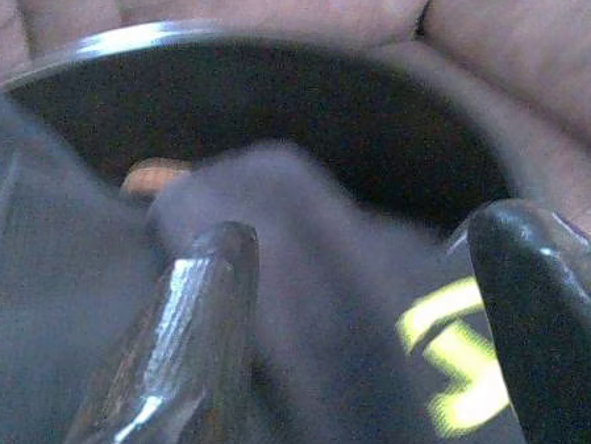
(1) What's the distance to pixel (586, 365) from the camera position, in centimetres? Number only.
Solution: 6.7
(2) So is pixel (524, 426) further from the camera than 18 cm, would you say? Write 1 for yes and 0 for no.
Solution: 0
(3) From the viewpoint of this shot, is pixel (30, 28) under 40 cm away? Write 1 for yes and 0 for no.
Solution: 0
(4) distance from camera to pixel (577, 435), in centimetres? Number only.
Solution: 6.9
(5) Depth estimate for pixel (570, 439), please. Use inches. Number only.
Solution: 2.8
